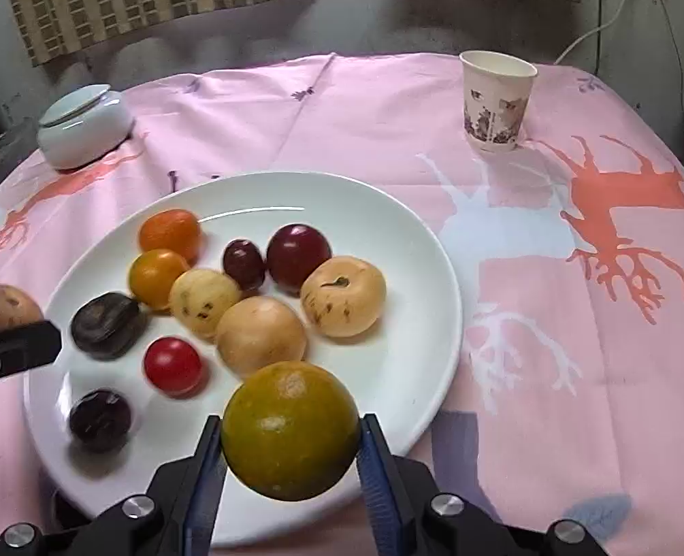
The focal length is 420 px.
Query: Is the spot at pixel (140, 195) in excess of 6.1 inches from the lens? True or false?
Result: True
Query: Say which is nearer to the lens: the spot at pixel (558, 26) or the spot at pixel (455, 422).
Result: The spot at pixel (455, 422)
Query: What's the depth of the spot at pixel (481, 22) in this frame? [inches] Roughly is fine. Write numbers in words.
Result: Thirty-four inches
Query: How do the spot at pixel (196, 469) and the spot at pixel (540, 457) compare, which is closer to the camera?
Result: The spot at pixel (196, 469)
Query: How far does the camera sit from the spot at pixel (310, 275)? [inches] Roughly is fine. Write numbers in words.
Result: Nine inches
